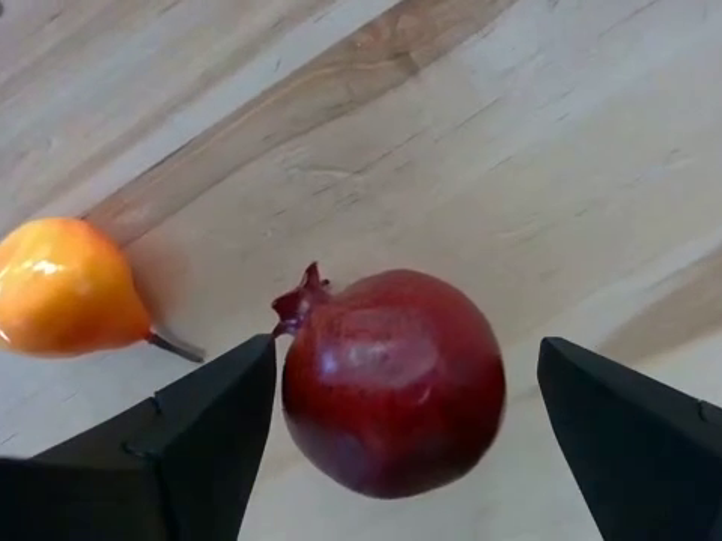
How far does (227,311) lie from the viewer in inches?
5.11

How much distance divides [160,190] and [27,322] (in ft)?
0.138

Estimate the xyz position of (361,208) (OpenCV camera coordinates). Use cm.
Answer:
(0.0, -1.6, 12.4)

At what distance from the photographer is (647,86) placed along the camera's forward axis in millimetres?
118

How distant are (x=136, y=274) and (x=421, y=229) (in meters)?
0.075

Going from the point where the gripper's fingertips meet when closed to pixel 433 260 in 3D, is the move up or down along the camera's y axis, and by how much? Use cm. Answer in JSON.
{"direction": "up", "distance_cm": 2.2}

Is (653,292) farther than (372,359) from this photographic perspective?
Yes

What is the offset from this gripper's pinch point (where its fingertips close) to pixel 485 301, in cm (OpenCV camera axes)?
(2.3, -1.2, 2.2)

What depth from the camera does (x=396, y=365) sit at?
0.295ft

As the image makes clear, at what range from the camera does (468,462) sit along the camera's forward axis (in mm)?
96

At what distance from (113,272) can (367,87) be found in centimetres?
7.2

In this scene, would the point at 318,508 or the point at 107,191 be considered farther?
the point at 318,508

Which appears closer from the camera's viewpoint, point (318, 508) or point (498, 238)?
point (498, 238)

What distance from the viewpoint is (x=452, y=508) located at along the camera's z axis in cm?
15.0

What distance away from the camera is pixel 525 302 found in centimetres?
13.2

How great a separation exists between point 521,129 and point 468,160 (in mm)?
15

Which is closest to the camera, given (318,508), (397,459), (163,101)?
(397,459)

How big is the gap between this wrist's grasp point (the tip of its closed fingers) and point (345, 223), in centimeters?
3.8

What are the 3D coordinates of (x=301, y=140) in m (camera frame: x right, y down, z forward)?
(-0.014, -0.032, 0.119)

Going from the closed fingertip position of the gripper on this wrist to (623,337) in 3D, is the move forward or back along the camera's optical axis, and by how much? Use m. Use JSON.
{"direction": "forward", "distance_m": 0.026}

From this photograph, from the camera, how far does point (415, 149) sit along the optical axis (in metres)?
0.120

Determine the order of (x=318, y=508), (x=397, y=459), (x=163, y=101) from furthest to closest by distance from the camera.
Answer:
(x=318, y=508), (x=163, y=101), (x=397, y=459)

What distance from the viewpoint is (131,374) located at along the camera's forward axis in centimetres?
13.4

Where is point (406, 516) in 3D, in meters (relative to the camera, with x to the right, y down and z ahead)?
(0.014, 0.077, 0.150)

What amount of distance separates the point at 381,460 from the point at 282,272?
0.057 metres

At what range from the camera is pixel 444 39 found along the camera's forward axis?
114 mm
